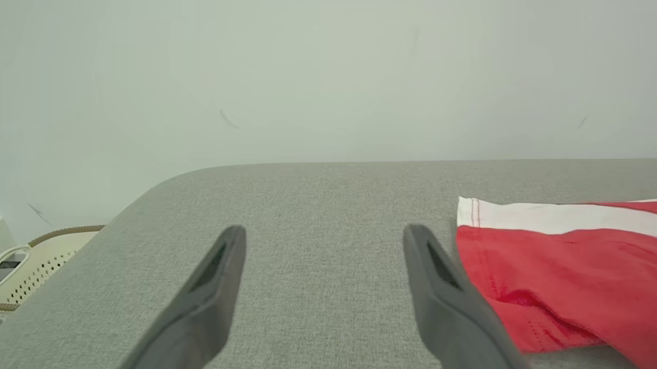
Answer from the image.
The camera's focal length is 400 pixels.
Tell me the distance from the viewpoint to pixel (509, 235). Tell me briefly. It's 28.6 centimetres away.
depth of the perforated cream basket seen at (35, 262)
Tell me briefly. It's roughly 73.6 centimetres from the lens.
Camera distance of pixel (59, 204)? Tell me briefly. Roughly 73.9 centimetres from the viewpoint.
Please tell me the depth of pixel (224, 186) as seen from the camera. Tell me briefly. Roughly 44.9 centimetres.
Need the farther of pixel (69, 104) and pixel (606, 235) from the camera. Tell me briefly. Pixel (69, 104) is deeper.
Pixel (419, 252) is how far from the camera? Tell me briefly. About 9.5 centimetres.
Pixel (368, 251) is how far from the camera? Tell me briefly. About 30.8 centimetres from the camera.
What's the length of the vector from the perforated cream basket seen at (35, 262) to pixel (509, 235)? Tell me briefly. approx 83.6 centimetres
